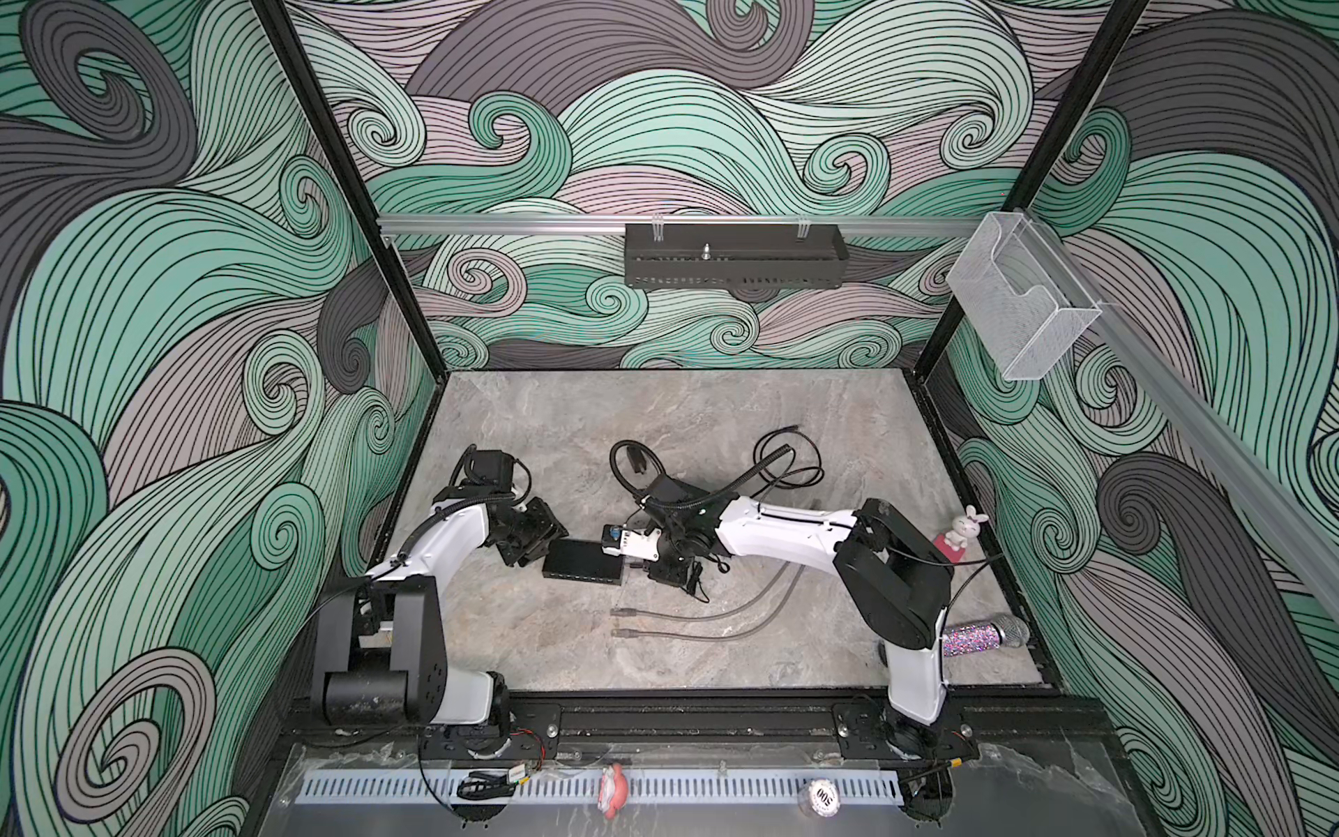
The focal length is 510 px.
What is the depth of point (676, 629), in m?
0.85
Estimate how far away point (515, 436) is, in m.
1.12
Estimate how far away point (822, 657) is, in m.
0.82
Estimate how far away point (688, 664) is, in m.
0.82
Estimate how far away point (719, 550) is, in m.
0.67
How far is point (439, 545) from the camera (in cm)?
53.4
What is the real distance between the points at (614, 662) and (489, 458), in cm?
38.7
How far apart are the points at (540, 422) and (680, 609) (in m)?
0.52
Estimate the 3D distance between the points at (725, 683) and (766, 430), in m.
0.53
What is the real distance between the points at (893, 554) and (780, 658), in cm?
37.3
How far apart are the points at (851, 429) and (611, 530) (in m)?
0.64
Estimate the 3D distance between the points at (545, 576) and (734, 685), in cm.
36.6
